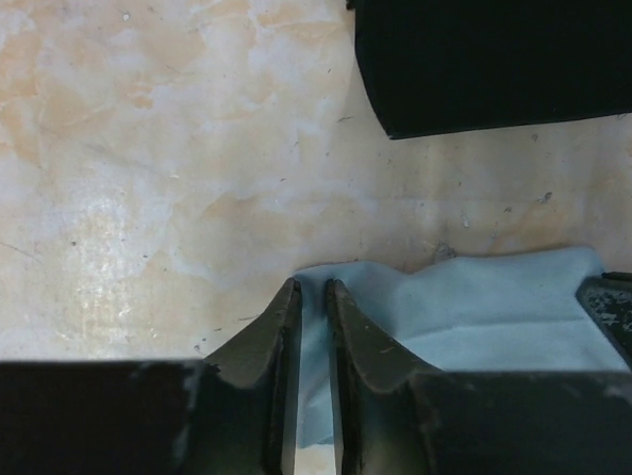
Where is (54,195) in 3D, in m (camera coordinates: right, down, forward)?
(-0.093, -0.015, 0.146)

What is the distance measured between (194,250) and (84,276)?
4.1cm

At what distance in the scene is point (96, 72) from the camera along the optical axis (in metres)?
0.143

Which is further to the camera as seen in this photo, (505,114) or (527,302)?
(527,302)

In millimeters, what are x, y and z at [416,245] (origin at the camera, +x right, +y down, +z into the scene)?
(37, 3, 153)

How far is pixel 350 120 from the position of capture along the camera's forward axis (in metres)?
0.148

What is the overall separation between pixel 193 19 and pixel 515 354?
0.168 m

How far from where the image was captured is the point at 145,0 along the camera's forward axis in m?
0.142

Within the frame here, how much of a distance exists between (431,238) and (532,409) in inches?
4.91

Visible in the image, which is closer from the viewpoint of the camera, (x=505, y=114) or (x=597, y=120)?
(x=505, y=114)

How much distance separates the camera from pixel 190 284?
15.1 centimetres

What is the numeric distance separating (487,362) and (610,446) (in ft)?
0.445

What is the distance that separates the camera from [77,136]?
0.475 ft

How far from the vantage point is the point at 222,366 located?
75mm

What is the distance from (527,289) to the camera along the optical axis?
153 millimetres

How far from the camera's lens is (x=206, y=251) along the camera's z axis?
15.0cm

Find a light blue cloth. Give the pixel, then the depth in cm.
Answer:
(478, 300), 15.3 cm
